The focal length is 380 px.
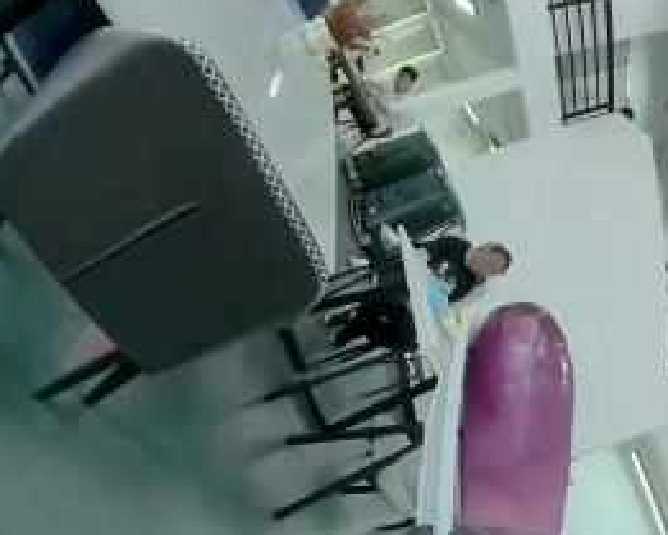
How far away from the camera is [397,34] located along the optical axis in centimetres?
706.3

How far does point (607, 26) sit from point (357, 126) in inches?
136.25

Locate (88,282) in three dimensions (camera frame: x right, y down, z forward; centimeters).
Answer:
(-34.0, 1.1, 52.2)

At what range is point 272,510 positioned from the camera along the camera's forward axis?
135.5cm

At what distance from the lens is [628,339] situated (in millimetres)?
2569

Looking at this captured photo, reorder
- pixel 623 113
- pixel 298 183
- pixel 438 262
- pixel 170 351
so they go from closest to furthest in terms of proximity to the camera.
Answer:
pixel 170 351 → pixel 298 183 → pixel 438 262 → pixel 623 113

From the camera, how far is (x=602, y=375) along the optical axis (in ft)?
8.21

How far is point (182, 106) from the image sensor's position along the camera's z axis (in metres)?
0.34

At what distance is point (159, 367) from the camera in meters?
0.61

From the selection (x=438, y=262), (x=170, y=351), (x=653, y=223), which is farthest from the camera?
(x=653, y=223)

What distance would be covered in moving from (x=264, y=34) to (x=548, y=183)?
406.9cm

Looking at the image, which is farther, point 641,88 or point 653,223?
point 641,88

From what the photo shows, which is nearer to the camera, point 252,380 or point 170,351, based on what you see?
point 170,351

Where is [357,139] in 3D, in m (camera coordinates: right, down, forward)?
(0.238, -1.521, 4.638)

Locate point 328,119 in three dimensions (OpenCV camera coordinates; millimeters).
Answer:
(-24, -433, 1145)

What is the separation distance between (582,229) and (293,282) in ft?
12.87

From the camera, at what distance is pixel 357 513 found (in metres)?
1.86

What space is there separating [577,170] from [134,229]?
4.72 m

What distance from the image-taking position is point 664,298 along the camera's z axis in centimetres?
260.9

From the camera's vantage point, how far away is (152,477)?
3.287 ft

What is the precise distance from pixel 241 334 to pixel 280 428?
132.3cm

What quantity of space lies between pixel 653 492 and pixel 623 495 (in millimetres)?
393
